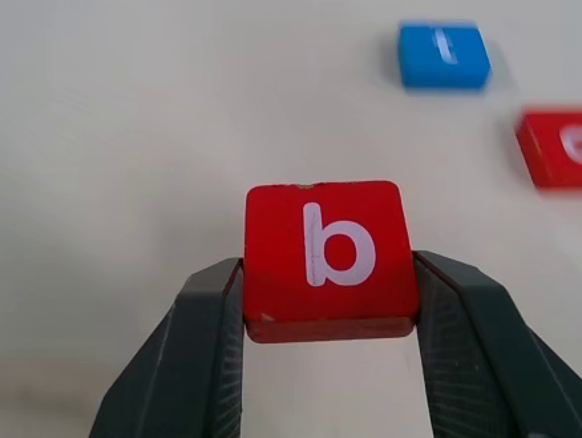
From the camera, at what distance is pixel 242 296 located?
95mm

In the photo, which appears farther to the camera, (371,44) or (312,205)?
(371,44)

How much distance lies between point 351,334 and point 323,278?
1.2 cm

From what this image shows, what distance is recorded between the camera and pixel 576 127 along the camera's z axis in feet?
0.57

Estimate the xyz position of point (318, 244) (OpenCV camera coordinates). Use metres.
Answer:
(0.005, 0.005, 0.101)

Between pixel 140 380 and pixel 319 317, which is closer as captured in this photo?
pixel 140 380

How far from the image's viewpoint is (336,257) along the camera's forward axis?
9.9 centimetres

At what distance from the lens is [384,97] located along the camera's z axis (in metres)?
0.20

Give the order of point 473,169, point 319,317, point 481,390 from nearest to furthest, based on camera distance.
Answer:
point 481,390 < point 319,317 < point 473,169

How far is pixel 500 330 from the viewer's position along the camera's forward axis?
0.07 metres

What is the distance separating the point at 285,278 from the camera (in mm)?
97

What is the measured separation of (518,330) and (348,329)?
0.03m

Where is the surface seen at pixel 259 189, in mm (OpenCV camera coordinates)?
(-6, -6, 110)

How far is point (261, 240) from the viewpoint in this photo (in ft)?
0.34

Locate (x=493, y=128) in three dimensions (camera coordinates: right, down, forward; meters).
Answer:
(0.072, -0.032, 0.185)

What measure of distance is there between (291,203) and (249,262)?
0.02m

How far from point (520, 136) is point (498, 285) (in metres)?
0.12

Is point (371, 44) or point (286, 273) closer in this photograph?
point (286, 273)

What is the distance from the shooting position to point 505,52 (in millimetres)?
208

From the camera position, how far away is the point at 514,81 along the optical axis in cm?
19.8

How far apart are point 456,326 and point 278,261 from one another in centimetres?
3.7

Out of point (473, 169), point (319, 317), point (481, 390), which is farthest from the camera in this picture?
point (473, 169)

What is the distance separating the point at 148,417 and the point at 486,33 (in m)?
0.21
